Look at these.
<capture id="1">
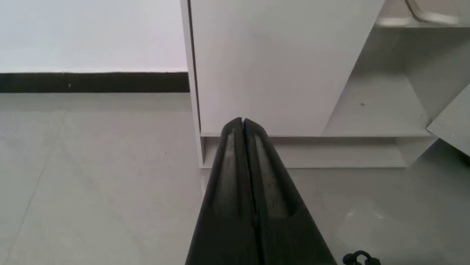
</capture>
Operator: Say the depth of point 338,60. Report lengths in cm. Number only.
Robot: 48.0
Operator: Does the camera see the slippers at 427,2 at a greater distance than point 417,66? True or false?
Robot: False.
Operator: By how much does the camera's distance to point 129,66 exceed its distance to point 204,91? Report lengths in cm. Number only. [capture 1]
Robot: 29.3
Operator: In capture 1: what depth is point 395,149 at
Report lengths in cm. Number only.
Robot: 78.7
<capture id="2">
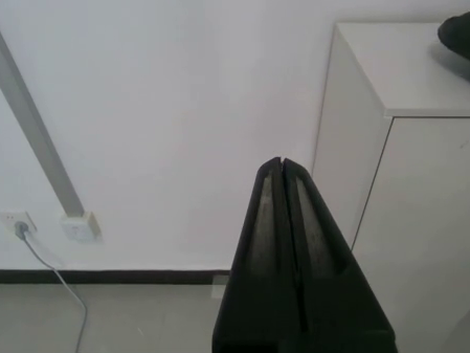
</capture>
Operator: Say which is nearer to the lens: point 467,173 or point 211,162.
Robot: point 467,173
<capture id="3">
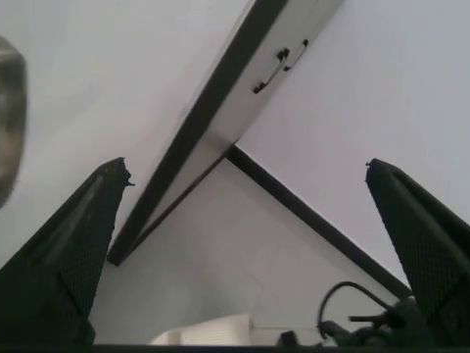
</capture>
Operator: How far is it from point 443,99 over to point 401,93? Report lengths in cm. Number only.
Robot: 9.2
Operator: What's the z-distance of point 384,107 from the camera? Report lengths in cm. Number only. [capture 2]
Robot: 35.5
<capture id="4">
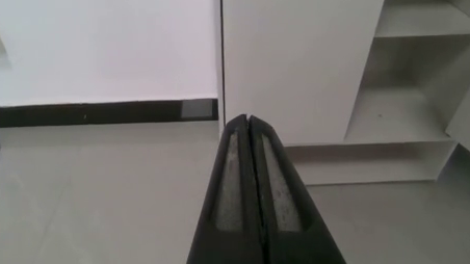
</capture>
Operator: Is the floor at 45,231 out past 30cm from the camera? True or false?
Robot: True.
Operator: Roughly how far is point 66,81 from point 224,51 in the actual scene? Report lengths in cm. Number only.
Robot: 56.5
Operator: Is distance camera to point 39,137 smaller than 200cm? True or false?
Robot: True.
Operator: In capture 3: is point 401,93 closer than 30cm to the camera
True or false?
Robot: False.
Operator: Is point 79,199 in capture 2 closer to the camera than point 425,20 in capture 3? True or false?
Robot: False.
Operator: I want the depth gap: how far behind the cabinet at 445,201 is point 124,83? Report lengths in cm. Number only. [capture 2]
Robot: 23.9
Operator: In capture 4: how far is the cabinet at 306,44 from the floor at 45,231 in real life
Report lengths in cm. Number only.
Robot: 69.6
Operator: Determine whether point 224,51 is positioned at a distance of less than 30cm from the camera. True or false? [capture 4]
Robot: False.
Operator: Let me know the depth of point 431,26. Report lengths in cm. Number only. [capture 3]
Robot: 70.5
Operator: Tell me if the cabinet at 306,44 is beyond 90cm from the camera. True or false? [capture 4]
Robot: False.
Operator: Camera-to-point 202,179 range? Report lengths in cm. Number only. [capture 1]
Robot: 72.5
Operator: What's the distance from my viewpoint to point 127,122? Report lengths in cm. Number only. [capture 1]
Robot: 81.1
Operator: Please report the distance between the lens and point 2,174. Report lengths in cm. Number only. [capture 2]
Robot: 82.4
